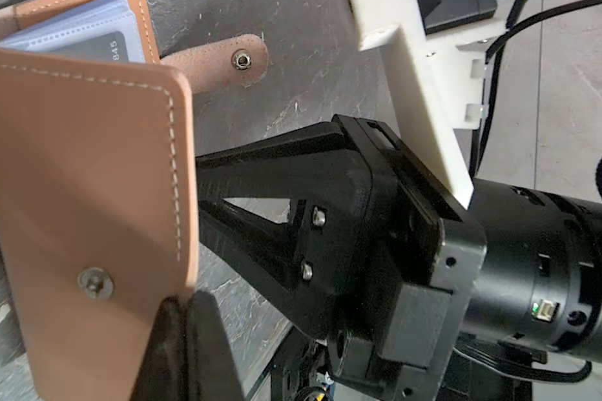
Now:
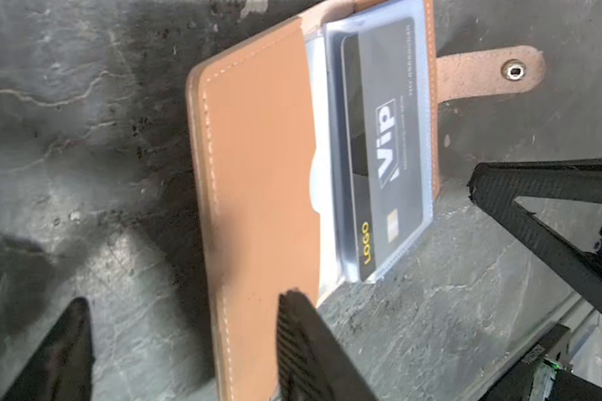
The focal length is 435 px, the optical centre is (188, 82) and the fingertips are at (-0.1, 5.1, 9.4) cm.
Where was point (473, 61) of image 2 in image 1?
[204, 55]
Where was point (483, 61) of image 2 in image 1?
[213, 53]
